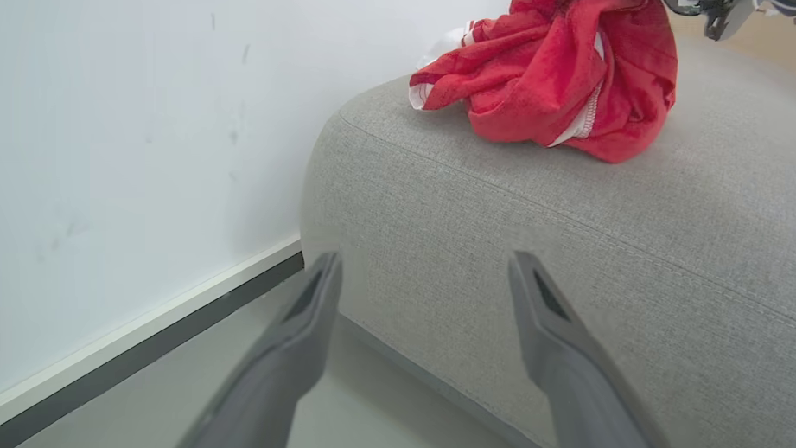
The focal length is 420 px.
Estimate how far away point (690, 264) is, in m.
0.29
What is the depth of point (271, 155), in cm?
54.4
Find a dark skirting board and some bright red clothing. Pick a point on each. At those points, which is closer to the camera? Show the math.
Dark skirting board: pixel (85, 388), depth ≈ 44.9 cm
Bright red clothing: pixel (569, 77), depth ≈ 30.2 cm
Depths: 30.2 < 44.9
Answer: bright red clothing
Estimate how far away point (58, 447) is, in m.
0.41
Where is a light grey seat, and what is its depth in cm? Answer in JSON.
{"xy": [646, 225], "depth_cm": 30.3}
